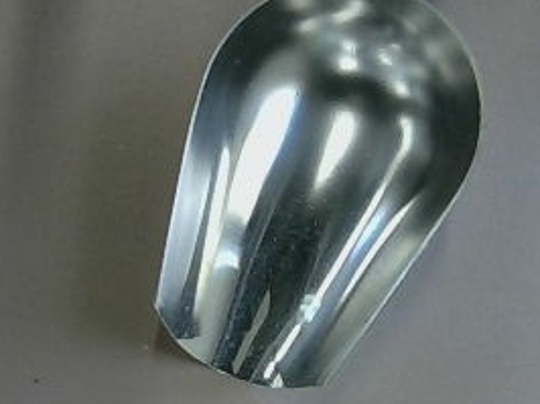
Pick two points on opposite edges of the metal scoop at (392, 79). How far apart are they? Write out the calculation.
Real span ≈ 9.2 cm
Edges: (235, 27), (479, 109)
Span in pixels = sqrt((479 - 235)^2 + (109 - 27)^2) = 257 px
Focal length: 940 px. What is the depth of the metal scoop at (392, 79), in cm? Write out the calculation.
Depth = focal length * real span / span in pixels = 940 * 9.2 / 257 = 33.6 cm
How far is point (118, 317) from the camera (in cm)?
36.1
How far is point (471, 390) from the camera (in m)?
0.35
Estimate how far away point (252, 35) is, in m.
0.34
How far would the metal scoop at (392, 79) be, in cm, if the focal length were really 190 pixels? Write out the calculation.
Depth = focal length * real span / span in pixels = 190 * 9.2 / 257 = 6.8 cm
